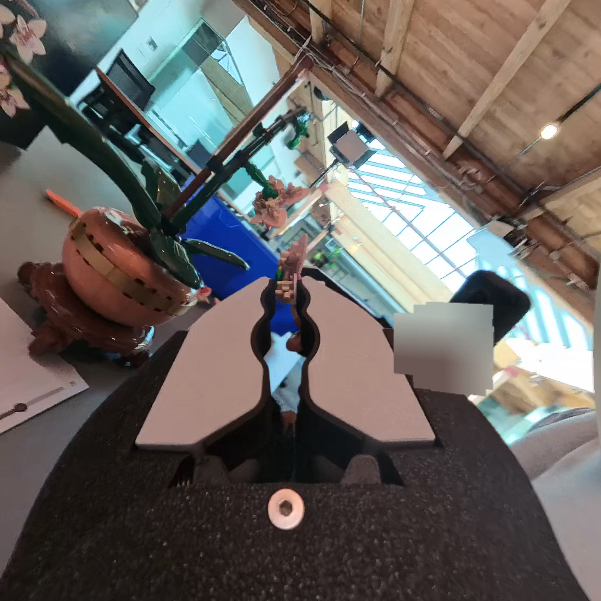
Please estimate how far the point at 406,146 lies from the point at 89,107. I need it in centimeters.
The distance is about 373.6 cm.

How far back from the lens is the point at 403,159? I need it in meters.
The camera is 4.327 m from the point at 403,159.

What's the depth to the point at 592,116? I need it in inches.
104.8 in.

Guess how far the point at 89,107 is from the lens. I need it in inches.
The point at 89,107 sits about 92.9 in away.

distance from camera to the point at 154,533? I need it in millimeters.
Its depth is about 46 mm.

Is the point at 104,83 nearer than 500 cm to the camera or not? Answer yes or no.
Yes.

